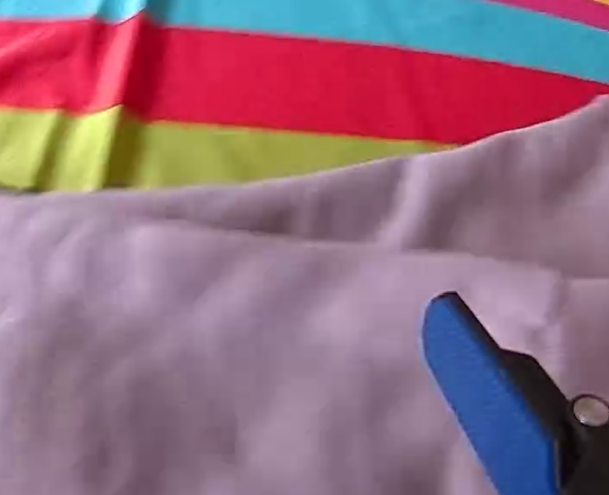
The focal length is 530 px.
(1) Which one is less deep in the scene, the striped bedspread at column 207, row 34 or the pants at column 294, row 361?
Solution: The pants.
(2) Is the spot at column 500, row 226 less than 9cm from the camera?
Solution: Nope.
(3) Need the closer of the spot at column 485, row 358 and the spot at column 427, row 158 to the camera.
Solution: The spot at column 485, row 358.
